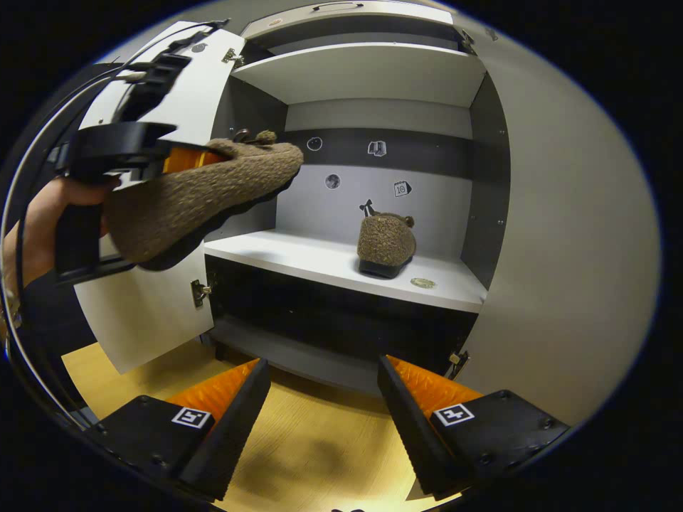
Taking 200 mm as the threshold, is the white shelf seen at x=306, y=259 beyond it from the camera?
yes
Taking 170 mm as the threshold, is the spot at x=152, y=279 beyond it from the camera?
yes
Taking 120 mm as the threshold, is the spot at x=271, y=423 beyond it from the camera?
yes
Taking 200 mm as the threshold, is the spot at x=316, y=268 beyond it from the camera?
yes
Taking 50 mm as the threshold, is the spot at x=204, y=409 beyond it from the camera?
yes
